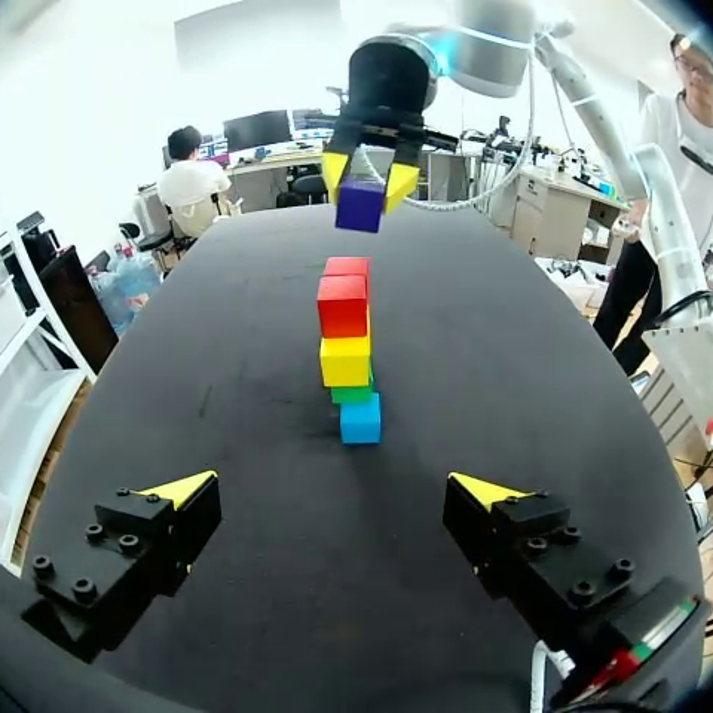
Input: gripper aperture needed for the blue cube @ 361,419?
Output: Something like 1.2in.
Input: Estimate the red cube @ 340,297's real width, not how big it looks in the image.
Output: I'd put it at 1.2in.
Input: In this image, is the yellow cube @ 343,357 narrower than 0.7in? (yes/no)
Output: No
